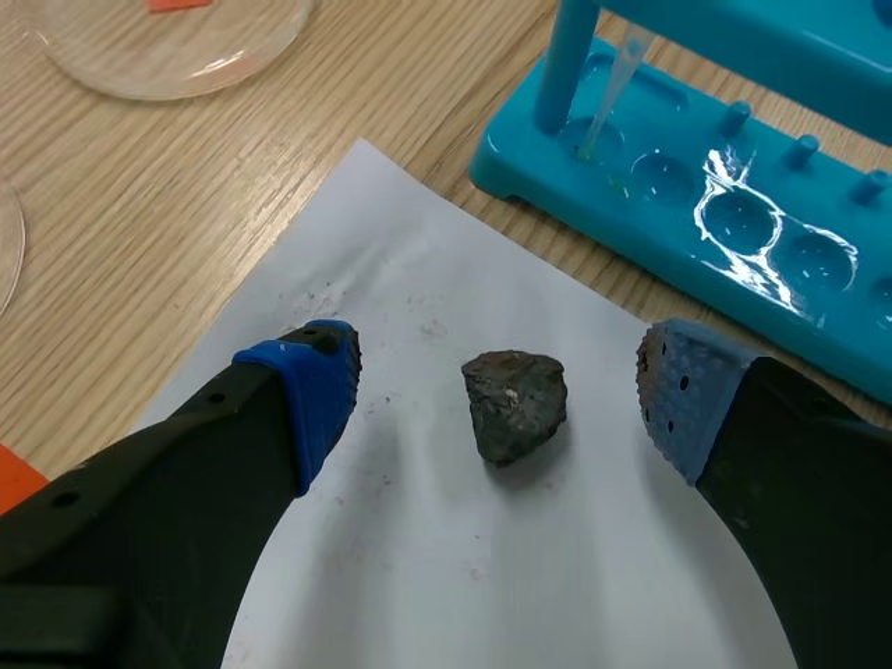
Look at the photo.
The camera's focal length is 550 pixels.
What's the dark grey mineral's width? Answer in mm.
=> 23 millimetres
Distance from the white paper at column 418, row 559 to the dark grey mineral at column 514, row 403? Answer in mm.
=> 41 millimetres
